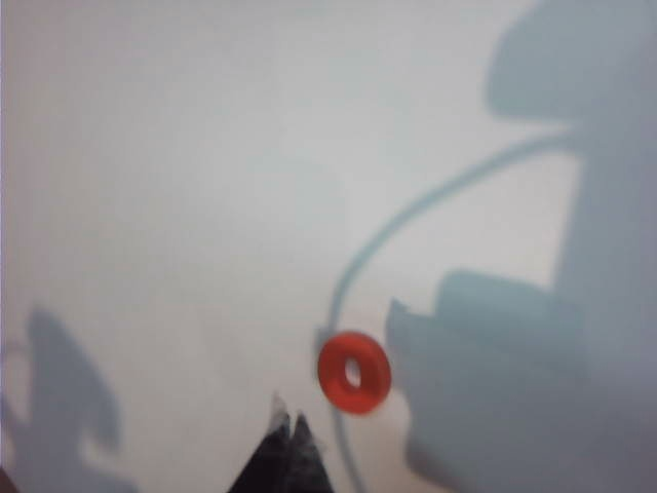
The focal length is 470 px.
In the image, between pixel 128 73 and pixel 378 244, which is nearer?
pixel 378 244

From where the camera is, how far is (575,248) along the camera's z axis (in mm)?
114

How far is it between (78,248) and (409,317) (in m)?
0.178

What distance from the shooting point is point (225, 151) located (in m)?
0.175

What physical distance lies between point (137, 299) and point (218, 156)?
0.265 ft

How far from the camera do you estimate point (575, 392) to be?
0.382 ft

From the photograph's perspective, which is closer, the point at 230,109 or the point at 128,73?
the point at 230,109

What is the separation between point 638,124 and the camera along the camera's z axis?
106mm

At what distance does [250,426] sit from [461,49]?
14.7 cm

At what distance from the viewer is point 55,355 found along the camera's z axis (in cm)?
25.4

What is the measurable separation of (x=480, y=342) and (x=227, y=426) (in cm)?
11.0

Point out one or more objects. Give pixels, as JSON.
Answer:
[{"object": "lone ring", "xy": [353, 372]}]

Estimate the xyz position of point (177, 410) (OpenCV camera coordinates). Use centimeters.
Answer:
(-6.7, 7.1, 20.1)

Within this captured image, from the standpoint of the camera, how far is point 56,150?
9.45 inches

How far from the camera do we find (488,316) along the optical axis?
0.416 feet

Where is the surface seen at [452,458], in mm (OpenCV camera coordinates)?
(34, 61, 135)

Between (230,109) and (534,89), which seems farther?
(230,109)

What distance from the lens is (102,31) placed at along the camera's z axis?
0.694 feet
